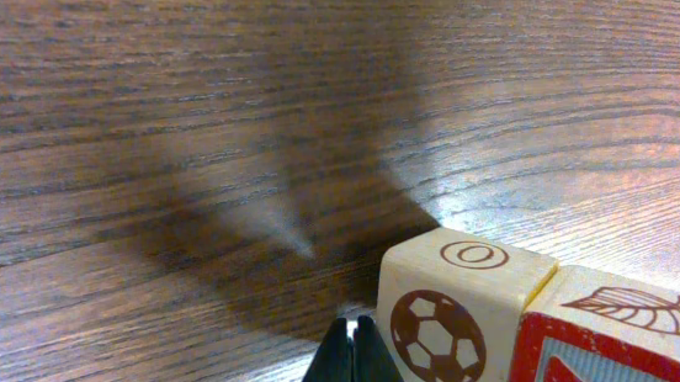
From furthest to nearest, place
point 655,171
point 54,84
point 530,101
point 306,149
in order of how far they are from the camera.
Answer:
point 655,171
point 530,101
point 306,149
point 54,84

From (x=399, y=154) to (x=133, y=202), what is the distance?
59 millimetres

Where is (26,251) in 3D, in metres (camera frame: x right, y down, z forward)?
(-0.052, 0.010, 0.068)

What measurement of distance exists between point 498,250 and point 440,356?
2.9 centimetres

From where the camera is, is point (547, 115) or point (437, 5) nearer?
point (437, 5)

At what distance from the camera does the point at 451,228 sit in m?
0.11

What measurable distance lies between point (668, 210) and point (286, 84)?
193mm

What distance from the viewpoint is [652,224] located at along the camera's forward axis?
0.17 meters

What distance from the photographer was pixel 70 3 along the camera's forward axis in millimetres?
64

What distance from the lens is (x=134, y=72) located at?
0.07 meters

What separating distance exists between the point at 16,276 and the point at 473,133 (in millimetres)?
104

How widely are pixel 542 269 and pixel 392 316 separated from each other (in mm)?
34

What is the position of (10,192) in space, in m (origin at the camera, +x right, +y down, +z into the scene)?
(-0.052, 0.000, 0.065)

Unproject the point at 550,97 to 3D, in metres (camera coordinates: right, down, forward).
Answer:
(0.065, -0.029, 0.121)

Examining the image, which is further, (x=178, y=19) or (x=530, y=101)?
(x=530, y=101)

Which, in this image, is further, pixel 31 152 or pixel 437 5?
pixel 437 5

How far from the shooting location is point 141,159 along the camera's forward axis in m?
0.07

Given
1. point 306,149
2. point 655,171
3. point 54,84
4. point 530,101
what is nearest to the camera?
point 54,84

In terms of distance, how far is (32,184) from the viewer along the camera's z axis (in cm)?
6.6

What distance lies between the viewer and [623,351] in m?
0.06

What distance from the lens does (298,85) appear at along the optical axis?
83mm

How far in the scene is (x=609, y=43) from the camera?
0.13 m

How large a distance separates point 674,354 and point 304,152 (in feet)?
0.24
